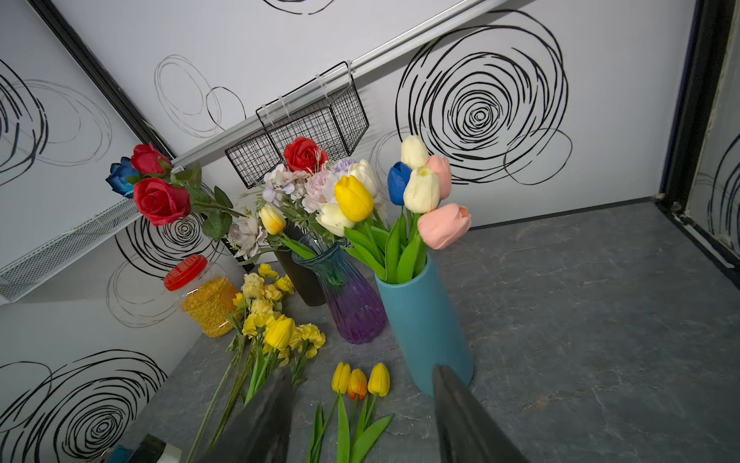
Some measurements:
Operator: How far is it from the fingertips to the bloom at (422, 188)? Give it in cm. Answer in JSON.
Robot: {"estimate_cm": 17.6}
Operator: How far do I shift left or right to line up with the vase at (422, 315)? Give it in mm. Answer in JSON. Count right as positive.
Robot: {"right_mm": 70}
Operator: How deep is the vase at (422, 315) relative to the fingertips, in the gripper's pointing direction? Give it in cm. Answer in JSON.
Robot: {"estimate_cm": 17.1}
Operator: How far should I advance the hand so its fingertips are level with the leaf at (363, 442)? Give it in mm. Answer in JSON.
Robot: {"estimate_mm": 144}
